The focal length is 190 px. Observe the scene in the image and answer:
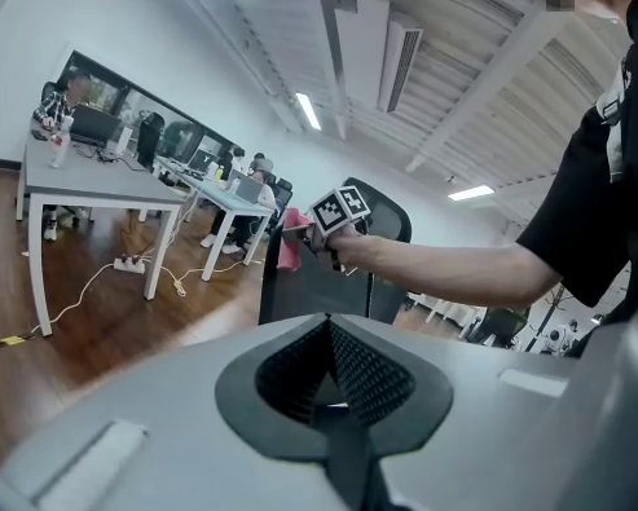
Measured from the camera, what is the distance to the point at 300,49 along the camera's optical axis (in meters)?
1.806

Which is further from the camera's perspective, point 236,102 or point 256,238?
point 236,102

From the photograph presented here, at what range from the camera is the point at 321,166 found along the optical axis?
423.7 centimetres

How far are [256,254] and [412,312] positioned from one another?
316.2cm

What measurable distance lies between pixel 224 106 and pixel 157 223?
8.146ft

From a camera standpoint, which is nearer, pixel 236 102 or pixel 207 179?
pixel 207 179

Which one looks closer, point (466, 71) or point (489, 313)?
point (466, 71)

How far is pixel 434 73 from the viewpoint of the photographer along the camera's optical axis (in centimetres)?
134.9

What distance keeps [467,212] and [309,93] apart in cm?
420.0

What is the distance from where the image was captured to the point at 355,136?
3981 millimetres

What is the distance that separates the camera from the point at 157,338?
941mm

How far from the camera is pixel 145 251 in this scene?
1411 mm

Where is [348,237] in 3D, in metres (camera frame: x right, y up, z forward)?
(0.053, 0.032, 0.345)

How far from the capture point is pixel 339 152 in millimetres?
4112

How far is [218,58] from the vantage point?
6.230ft

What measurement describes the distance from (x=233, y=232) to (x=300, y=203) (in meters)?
2.346

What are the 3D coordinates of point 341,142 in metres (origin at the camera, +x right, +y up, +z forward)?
(0.506, 2.614, 4.067)

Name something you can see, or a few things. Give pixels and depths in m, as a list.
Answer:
- cloth [287, 250]: 0.440 m
